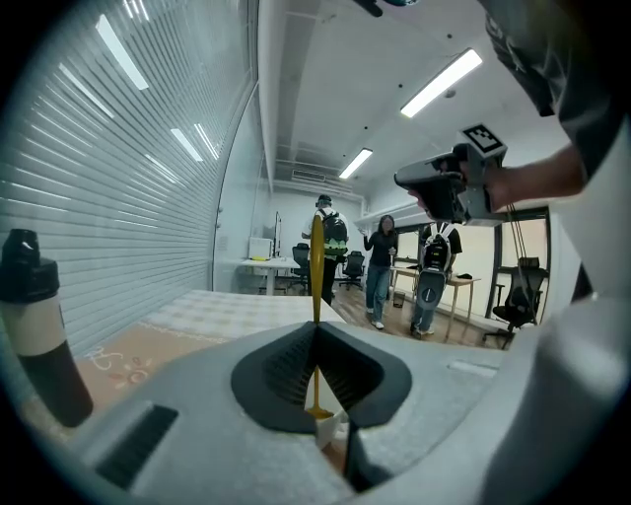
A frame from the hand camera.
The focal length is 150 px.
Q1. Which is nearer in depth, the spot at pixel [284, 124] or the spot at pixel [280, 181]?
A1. spot at pixel [284, 124]

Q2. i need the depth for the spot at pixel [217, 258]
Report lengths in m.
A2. 0.86

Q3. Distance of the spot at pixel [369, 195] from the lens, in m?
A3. 4.45

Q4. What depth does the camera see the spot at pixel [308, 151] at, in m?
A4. 3.22

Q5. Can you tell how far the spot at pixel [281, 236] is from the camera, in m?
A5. 4.15

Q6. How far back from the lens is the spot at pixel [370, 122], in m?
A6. 2.12

